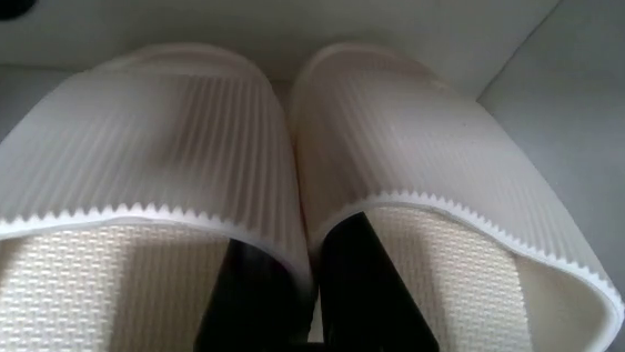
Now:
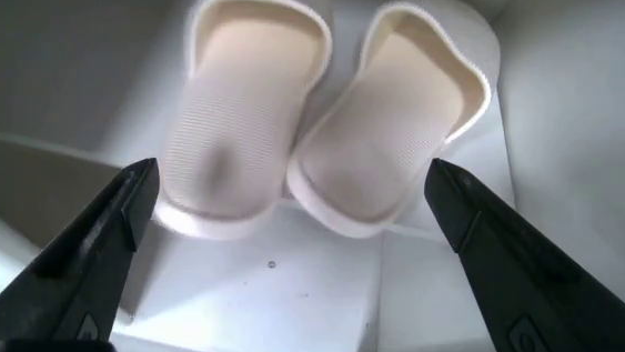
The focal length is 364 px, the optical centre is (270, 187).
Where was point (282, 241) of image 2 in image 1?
out of view
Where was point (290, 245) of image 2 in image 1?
out of view
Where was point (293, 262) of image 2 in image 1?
out of view
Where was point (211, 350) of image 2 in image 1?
out of view
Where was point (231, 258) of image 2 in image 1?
out of view
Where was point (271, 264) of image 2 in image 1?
out of view
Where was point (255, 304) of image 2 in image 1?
out of view
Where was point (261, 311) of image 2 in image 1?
out of view
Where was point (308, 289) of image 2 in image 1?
out of view
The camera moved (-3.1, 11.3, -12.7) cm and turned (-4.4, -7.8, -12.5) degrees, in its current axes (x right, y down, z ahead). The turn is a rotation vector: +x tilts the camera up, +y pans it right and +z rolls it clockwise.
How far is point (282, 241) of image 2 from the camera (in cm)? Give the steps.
In image 1: out of view, so can't triangulate
Depth ≈ 42.9 cm
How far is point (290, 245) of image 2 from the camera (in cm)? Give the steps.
In image 1: out of view, so can't triangulate
Depth ≈ 42.7 cm
